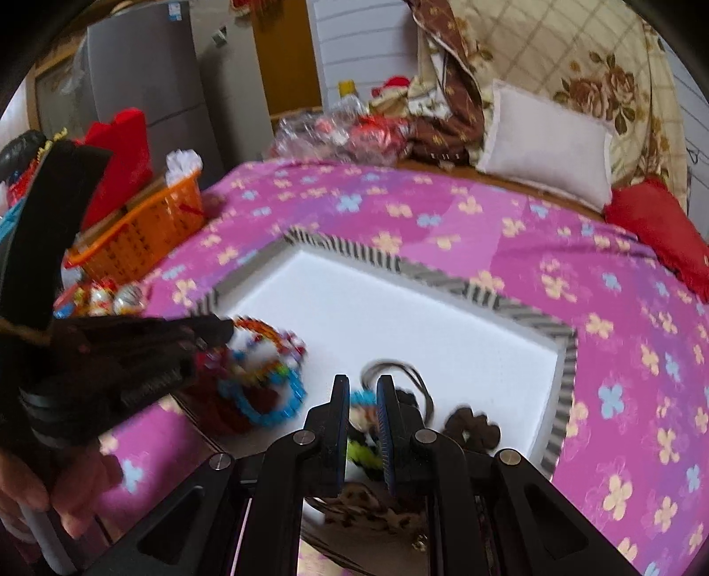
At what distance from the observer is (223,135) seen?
1.246 m

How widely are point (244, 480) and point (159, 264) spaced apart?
1.639 ft

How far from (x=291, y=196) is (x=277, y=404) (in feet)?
1.421

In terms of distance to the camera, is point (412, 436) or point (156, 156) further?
point (156, 156)

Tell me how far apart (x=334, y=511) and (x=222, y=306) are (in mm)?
234

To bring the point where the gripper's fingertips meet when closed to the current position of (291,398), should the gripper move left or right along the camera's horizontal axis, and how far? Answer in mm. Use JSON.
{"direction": "left", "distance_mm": 52}

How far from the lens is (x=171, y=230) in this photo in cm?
41.0

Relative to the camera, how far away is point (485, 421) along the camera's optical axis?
16.1cm

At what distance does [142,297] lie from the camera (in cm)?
31.5

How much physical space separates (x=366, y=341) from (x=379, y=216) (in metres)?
0.238

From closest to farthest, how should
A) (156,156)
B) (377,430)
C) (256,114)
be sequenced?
1. (377,430)
2. (156,156)
3. (256,114)

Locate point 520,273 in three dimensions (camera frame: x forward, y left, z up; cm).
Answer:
(28.1, -19.4, 5.0)

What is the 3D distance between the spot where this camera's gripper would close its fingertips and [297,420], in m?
0.090

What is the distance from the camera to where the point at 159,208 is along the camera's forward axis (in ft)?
1.194

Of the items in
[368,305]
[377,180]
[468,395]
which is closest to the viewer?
[468,395]

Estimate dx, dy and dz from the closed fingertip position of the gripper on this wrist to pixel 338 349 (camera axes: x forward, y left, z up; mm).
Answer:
(106, 17, 6)

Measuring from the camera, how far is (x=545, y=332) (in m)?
0.196

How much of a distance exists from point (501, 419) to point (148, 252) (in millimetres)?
563

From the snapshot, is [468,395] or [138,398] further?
[468,395]

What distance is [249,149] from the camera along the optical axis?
1271 millimetres

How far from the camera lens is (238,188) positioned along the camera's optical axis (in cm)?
55.2

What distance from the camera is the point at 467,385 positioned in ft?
0.647

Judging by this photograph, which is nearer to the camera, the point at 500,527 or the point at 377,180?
the point at 500,527

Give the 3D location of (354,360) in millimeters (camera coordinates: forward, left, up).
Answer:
(227, 2, -38)

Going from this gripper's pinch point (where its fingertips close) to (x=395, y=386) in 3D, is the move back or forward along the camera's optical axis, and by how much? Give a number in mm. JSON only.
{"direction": "forward", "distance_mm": 77}

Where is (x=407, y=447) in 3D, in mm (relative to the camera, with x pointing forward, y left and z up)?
(74, -15, -40)

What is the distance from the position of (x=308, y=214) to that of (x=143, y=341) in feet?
1.262
